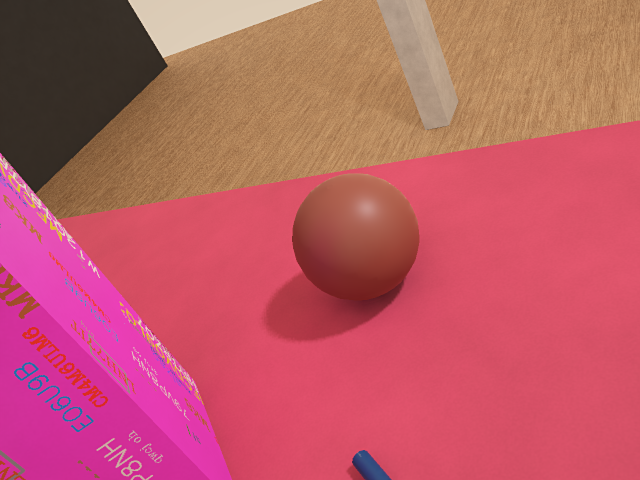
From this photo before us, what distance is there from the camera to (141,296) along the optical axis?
0.900 feet

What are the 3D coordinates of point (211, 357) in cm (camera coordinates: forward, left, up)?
(21.6, 4.0, -4.4)

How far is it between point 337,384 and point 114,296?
0.072 meters

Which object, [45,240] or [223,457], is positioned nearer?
[45,240]

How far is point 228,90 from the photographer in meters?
3.957

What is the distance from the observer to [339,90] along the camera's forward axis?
3071mm

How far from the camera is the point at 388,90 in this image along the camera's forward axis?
9.171 feet

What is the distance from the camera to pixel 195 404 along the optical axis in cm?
18.5

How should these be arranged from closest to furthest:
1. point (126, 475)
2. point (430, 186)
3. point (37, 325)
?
point (37, 325)
point (126, 475)
point (430, 186)

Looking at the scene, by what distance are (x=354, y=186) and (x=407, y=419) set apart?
0.071m

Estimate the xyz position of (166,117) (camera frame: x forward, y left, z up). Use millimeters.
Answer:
(4097, 1077, 860)

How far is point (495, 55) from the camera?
258.8 cm

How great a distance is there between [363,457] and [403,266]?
0.200 feet

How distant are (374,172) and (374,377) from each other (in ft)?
0.395

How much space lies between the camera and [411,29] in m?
2.065

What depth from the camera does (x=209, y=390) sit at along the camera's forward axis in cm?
20.3

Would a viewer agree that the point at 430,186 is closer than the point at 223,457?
No

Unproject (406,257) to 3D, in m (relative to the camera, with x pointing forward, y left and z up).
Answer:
(0.184, -0.027, -0.006)

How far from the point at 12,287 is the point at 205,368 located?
0.367 feet

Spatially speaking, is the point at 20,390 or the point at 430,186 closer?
the point at 20,390

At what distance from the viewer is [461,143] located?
2134 mm

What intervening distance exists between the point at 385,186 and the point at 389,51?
3.204m

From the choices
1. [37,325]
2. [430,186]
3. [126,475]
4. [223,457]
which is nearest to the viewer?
[37,325]
